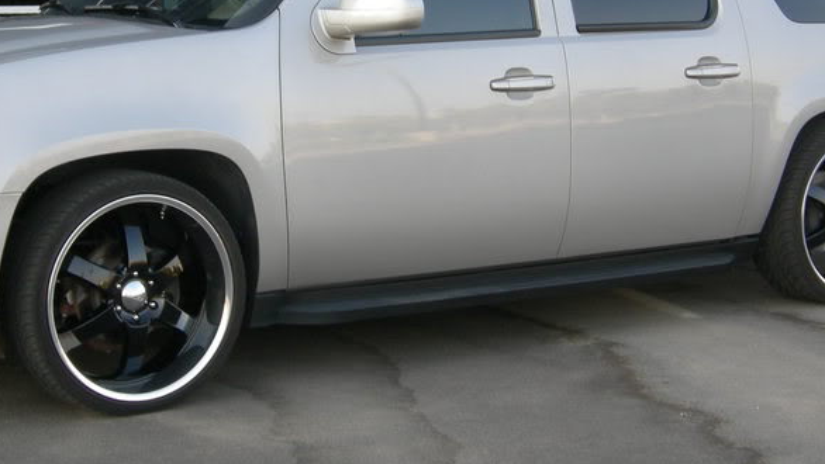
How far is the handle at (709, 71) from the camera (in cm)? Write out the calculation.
Edges: (684, 71), (740, 68)
Real size ≈ 21.8 cm
Size in the image = √((740 − 684)² + (71 − 68)²) = 56 px
Focal length ≈ 1830 px
Depth = focal length × real size ÷ size in the image = 1830 × 21.8 ÷ 56 = 712.4 cm
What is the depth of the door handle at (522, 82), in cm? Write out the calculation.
Edges: (489, 85), (554, 81)
Real size ≈ 23.1 cm
Size in the image = √((554 − 489)² + (85 − 81)²) = 65 px
Depth = focal length × real size ÷ size in the image = 1830 × 23.1 ÷ 65 = 650.4 cm
